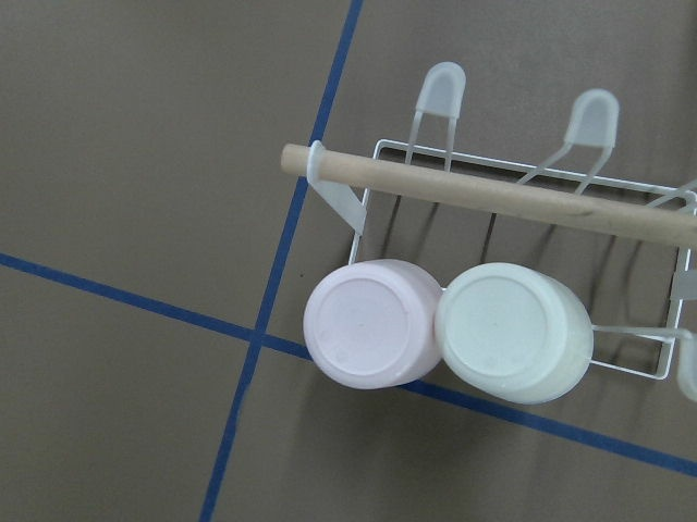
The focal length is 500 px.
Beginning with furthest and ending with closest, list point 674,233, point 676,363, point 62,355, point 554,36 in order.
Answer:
point 62,355, point 554,36, point 676,363, point 674,233

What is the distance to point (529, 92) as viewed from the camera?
15.14 inches

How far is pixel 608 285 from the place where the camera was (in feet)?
1.183

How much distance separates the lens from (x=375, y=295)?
227 millimetres

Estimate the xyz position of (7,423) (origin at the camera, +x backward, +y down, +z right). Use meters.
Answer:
(-0.427, 0.140, -0.292)

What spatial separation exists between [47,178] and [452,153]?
0.352m

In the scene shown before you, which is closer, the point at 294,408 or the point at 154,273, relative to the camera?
the point at 294,408

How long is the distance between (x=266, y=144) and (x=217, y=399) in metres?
0.210

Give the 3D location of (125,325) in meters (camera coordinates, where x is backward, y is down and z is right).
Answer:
(-0.418, 0.055, -0.186)

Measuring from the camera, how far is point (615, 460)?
1.139 feet

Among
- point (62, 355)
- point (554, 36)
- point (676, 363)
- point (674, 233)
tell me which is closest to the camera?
point (674, 233)

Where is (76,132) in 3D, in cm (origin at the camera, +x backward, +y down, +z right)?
(-44.6, -11.3, -24.2)

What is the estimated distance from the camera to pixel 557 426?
0.356 m

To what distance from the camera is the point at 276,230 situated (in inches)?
15.98

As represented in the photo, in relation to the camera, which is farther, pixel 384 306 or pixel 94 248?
pixel 94 248

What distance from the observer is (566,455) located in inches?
13.89

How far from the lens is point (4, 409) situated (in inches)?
16.86

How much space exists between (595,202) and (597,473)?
237mm

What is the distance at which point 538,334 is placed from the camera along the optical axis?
0.215 m

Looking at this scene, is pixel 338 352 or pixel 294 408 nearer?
pixel 338 352

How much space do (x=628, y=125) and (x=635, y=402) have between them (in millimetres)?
200

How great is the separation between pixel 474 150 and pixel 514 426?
0.207 metres

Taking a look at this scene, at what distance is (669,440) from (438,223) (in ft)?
0.716
